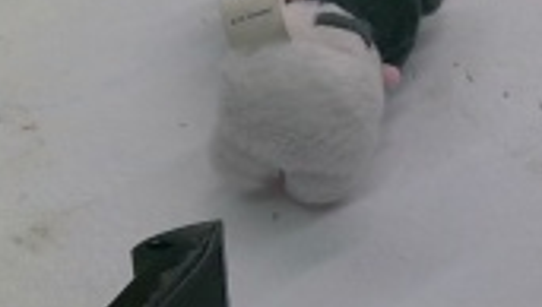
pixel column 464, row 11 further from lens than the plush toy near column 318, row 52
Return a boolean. true
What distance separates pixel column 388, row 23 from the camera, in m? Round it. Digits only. 0.22
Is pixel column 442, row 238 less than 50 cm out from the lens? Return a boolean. true
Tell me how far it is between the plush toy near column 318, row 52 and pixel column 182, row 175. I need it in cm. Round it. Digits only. 7
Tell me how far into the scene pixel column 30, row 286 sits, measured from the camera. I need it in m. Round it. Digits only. 0.21
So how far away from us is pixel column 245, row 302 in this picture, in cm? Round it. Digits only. 20
